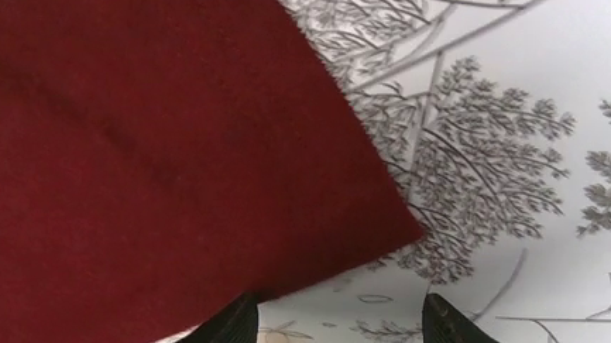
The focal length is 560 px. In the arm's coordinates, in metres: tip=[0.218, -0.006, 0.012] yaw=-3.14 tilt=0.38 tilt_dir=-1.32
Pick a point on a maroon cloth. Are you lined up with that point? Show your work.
Maroon cloth: pixel (127, 151)
Going straight down, the gripper lands at: (340, 297)
Offset right in the picture ≈ -0.053 m
Offset up in the picture ≈ 0.041 m
Picture right, in the arm's axes = (cos(yaw), sin(yaw)) = (cos(-3.14), sin(-3.14)) = (-1.000, -0.002)
Picture up, in the arm's axes = (-sin(yaw), cos(yaw)) = (0.002, -1.000)
Move = offset right × picture right + offset up × picture up = -0.053 × (-1.000, -0.002) + 0.041 × (0.002, -1.000) = (0.053, -0.041) m
New position = tip + move = (0.218, -0.006) + (0.053, -0.041) = (0.271, -0.047) m
Distance to move = √(0.053² + (-0.041)²) = 0.067 m
Lined up (within 0.02 m)? 0.067 ≥ 0.02, so no
